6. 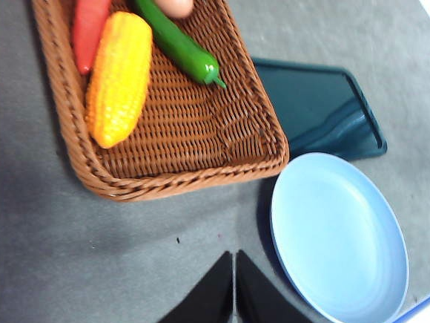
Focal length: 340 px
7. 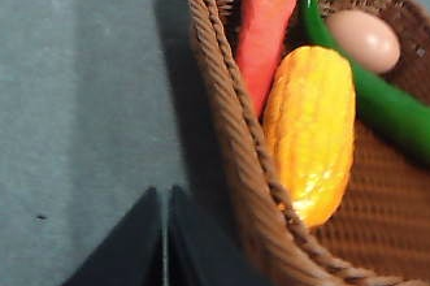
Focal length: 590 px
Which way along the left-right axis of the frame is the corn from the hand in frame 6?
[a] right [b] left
b
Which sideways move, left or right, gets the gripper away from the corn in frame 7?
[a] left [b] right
a
